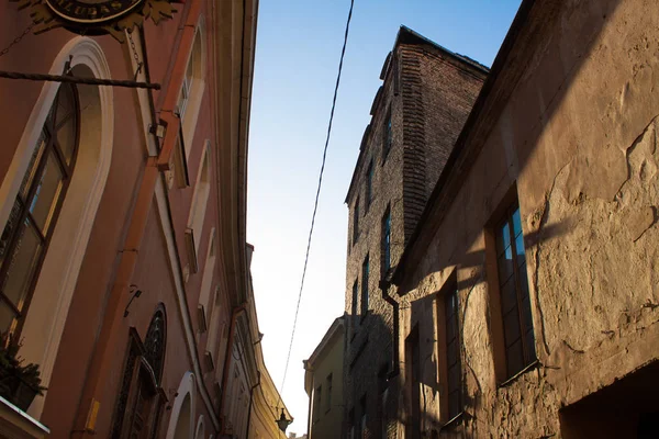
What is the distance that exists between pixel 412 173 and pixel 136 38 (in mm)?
7954

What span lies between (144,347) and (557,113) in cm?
500

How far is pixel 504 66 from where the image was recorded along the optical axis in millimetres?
5836

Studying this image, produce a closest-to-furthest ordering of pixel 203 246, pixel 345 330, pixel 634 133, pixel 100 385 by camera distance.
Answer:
pixel 634 133 → pixel 100 385 → pixel 203 246 → pixel 345 330

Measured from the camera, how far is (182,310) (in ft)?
27.3

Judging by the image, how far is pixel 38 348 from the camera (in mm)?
3801

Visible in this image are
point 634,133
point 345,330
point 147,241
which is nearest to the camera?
point 634,133

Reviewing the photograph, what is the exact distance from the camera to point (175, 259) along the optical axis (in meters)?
7.26

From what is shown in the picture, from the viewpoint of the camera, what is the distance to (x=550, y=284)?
455 centimetres

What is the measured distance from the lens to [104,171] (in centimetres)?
451

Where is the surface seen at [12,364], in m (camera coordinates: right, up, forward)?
(-1.68, -0.77, 2.91)

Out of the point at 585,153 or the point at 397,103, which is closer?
the point at 585,153

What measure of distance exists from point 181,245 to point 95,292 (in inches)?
122

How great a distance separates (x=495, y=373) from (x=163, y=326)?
13.8ft

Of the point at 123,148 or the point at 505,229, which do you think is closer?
the point at 123,148

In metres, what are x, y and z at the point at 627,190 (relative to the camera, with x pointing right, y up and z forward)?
(1.99, 0.19, 3.66)

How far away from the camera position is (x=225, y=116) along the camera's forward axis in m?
9.52

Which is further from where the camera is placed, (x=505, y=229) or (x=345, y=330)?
(x=345, y=330)

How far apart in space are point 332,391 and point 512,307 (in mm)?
15509

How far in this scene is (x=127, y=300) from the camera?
518 cm

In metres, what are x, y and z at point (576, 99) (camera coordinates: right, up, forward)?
(2.03, 0.99, 4.51)

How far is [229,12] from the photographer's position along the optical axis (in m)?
7.99

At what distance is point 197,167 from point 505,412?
5.53 m
